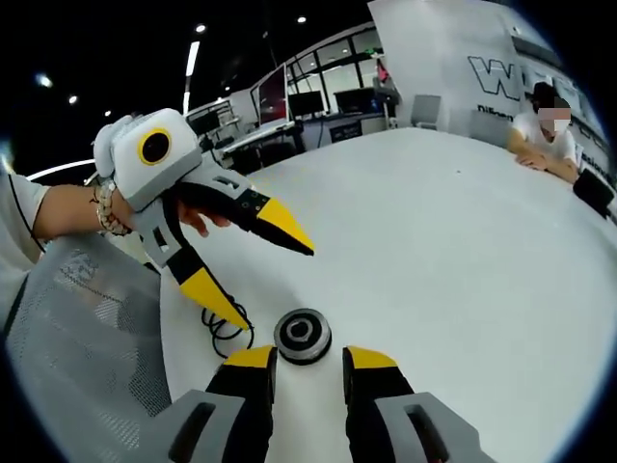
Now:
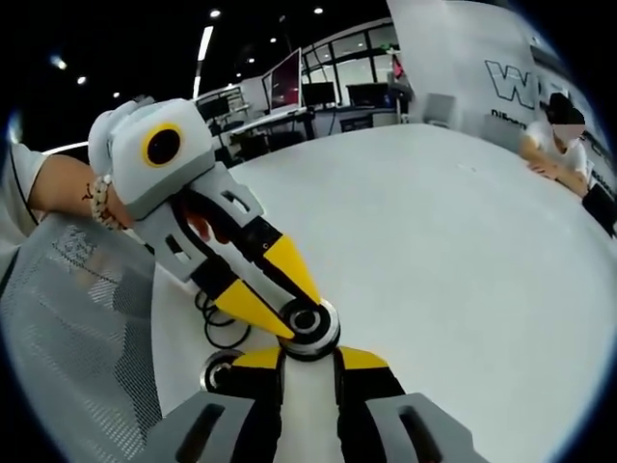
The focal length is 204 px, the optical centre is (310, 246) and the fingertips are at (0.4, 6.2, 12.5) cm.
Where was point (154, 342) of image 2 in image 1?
[166, 358]
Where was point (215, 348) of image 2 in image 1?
[223, 359]
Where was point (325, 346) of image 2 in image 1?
[317, 351]
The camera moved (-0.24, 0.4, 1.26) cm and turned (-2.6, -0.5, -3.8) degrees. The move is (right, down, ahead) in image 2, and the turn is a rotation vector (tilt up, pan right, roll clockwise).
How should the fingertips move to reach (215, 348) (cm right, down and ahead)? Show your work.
In image 1: (223, 359)
Lens distortion: too large to triangulate
Depth by eye ≈ 13.1 cm
Right of the camera ≈ -7.3 cm
Down from the camera ≈ 7.8 cm
Offset = (right, down, depth) − fingertips = (-7.3, 7.8, 13.1) − (0.4, 6.2, 12.5) = (-7.7, 1.6, 0.6) cm
Between the fingers? no
